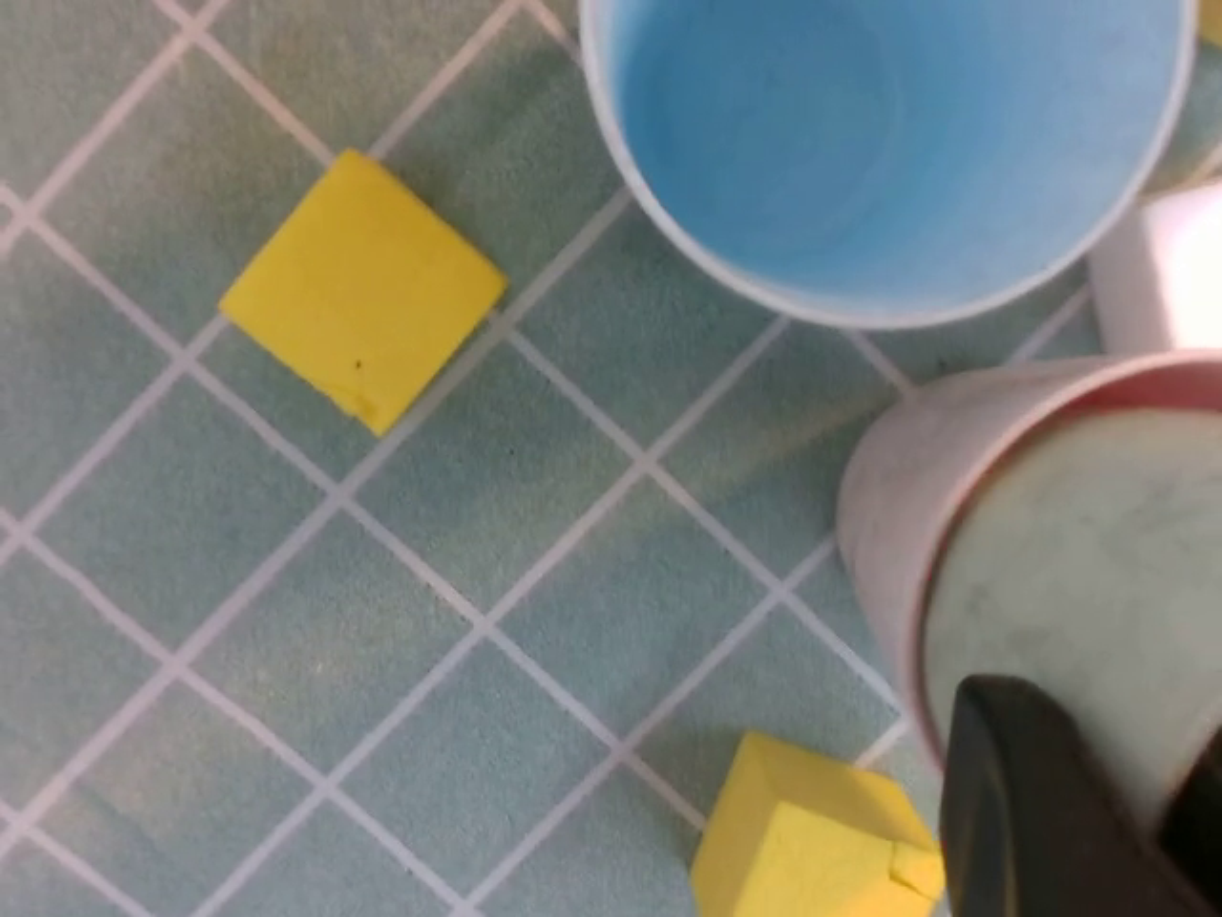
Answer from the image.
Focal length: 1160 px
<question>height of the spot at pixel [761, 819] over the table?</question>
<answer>3.1 centimeters.</answer>
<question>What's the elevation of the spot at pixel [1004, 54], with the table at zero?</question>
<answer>5.9 centimeters.</answer>
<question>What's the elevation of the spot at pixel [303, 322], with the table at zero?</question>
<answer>3.6 centimeters.</answer>
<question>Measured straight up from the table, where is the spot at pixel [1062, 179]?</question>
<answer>8.1 centimeters.</answer>
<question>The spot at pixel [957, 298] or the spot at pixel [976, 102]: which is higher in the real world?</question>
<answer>The spot at pixel [957, 298].</answer>
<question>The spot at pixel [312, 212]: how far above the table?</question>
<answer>3.6 centimeters.</answer>
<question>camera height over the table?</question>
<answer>23.9 centimeters.</answer>
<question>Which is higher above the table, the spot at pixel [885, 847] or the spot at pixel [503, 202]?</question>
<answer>The spot at pixel [885, 847].</answer>
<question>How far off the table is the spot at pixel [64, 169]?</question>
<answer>0.0 centimeters.</answer>
